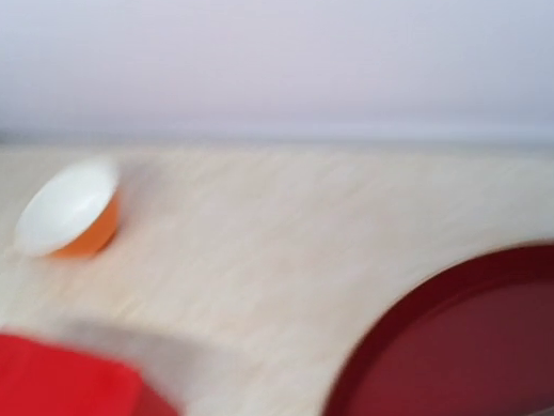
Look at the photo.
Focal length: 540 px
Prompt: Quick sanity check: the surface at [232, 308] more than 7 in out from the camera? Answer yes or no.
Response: Yes.

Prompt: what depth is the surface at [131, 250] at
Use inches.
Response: 21.5

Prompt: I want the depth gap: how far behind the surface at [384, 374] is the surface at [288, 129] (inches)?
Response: 9.1

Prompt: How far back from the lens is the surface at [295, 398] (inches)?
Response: 15.0

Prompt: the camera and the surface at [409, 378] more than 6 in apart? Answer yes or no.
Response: Yes.

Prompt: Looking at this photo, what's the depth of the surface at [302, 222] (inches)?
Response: 19.5

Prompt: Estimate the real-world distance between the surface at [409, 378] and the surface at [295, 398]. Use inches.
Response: 3.3

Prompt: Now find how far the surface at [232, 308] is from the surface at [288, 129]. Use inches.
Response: 9.0

